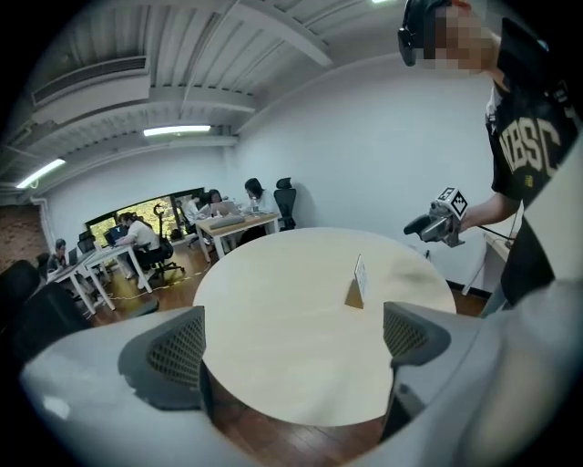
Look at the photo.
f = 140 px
The point at (180, 216) is at a depth of 3.12 m.
The card stand located at (359, 282) sits 0.31 m from the camera.
Going straight from the card stand located at (359, 282) to the point at (234, 130) covers 3.92 m.
